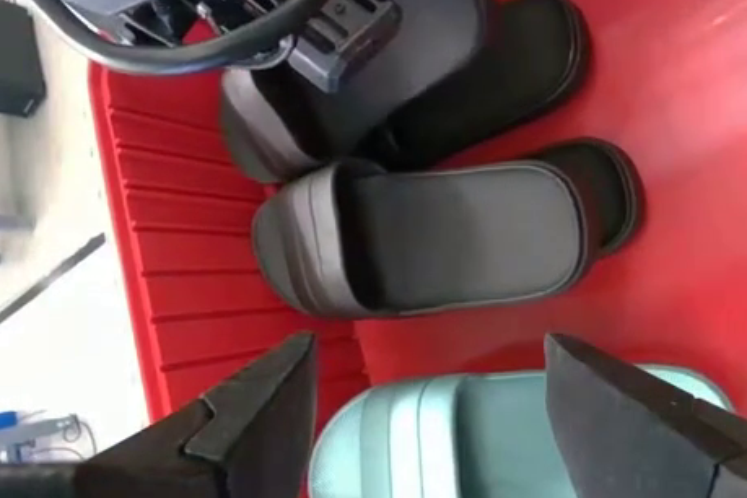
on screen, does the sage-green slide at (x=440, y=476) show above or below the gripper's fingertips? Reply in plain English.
The sage-green slide at (x=440, y=476) appears below the gripper's fingertips in the photo.
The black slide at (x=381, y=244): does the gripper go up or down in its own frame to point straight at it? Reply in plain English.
In the gripper frame, pointing straight at the black slide at (x=381, y=244) requires the gripper to move down.
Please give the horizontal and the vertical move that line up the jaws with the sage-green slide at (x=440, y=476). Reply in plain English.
Adjust 16 mm to the right and 151 mm down.
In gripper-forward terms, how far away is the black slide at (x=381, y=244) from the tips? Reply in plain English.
Roughly 223 mm.
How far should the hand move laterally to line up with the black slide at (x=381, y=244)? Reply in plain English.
Roughly 17 mm to the left.
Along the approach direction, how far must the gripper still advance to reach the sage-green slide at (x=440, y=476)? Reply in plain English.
That'd be 137 mm.
